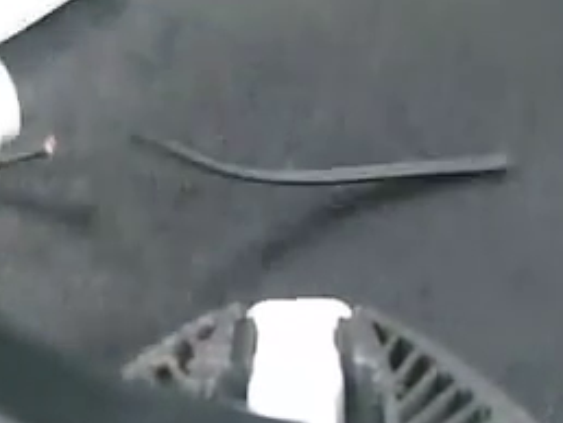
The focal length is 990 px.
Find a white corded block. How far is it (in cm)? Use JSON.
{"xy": [295, 371], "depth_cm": 11.8}
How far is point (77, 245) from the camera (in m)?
0.230
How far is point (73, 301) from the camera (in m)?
0.225
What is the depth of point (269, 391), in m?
0.117
